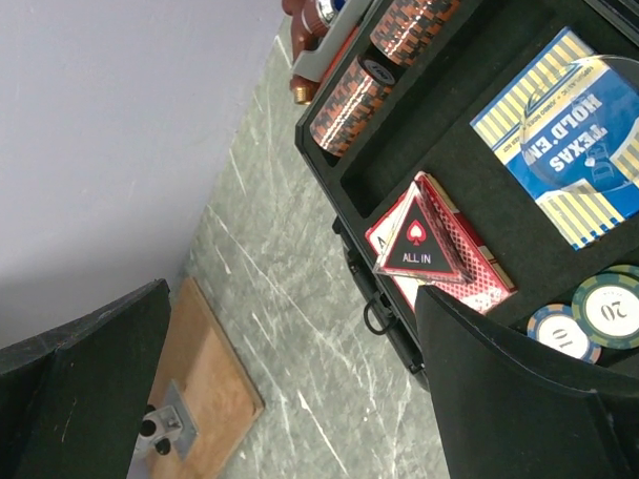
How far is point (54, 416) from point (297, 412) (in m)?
0.462

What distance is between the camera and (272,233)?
0.514 meters

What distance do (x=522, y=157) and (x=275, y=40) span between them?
326mm

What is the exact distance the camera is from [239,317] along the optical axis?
1.912 feet

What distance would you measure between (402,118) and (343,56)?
6.8 cm

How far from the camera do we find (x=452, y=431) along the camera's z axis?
112 millimetres

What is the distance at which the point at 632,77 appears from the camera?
20.3cm

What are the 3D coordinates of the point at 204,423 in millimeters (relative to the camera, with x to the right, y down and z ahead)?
(-168, 268, 660)

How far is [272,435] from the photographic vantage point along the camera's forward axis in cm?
55.5

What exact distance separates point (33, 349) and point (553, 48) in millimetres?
252

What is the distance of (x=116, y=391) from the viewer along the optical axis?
108 mm

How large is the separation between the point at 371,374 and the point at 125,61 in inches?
14.56

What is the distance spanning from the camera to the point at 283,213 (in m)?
0.495

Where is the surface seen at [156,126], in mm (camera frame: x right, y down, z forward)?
(-177, -122, 487)

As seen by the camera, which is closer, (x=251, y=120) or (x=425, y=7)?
(x=425, y=7)

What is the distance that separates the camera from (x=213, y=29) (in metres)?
0.439

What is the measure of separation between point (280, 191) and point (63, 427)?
0.419m

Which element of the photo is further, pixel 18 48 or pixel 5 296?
pixel 5 296

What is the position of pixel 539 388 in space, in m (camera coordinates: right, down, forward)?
(0.033, 0.023, 0.070)

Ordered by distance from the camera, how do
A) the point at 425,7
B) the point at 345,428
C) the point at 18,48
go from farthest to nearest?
the point at 345,428 → the point at 18,48 → the point at 425,7

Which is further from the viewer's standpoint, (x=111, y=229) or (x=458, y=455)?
(x=111, y=229)

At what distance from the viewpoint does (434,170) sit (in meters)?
0.292

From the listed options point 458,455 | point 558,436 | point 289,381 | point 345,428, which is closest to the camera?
point 558,436
